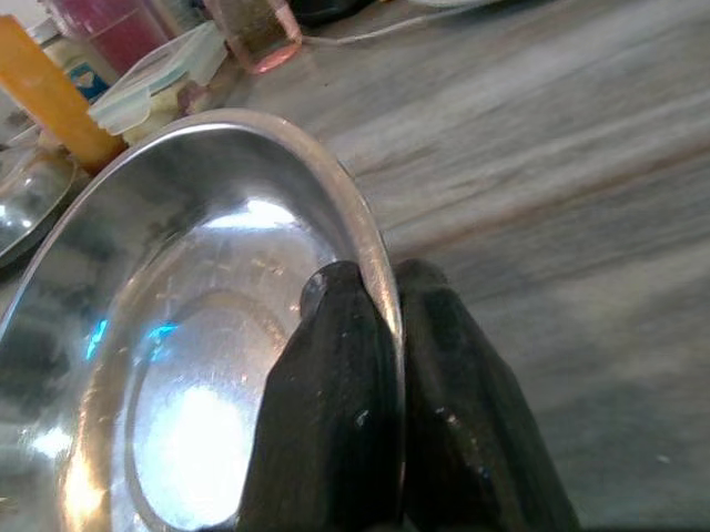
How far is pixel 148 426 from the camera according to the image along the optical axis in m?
0.15

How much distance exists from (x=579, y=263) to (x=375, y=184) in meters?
0.09

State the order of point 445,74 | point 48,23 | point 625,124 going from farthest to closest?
point 48,23 > point 445,74 > point 625,124

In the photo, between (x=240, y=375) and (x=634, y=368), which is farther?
(x=240, y=375)

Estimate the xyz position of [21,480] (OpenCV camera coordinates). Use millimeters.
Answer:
(-115, 77, 156)

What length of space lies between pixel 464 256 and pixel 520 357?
3.9 centimetres

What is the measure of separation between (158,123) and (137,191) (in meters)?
0.24

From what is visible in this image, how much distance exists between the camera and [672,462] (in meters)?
0.09

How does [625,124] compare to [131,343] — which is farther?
[131,343]

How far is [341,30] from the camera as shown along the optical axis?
1.212ft

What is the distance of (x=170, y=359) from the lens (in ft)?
0.53

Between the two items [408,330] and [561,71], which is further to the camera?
[561,71]

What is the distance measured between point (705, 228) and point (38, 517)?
21.8 cm

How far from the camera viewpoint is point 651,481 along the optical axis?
86mm

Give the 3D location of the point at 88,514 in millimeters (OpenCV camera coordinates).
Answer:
(-87, 84, 147)

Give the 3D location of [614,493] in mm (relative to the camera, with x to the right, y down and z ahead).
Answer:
(51, 46, 87)

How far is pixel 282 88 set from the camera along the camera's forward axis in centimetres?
33.1

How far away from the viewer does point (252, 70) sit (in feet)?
1.32

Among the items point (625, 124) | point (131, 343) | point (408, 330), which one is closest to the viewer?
point (408, 330)

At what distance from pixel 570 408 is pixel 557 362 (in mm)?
11

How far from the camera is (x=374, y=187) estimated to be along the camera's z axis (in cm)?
18.0

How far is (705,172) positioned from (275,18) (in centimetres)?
38.9

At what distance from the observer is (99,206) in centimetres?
16.3
